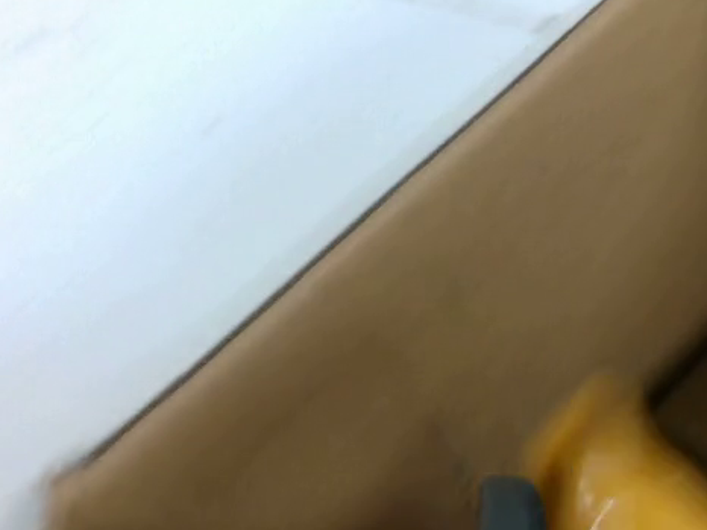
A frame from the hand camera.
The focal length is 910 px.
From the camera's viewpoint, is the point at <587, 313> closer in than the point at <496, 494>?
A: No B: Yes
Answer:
A
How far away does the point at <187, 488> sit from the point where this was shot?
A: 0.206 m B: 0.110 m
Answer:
A
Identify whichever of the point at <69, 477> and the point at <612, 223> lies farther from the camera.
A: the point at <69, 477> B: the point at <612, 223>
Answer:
B
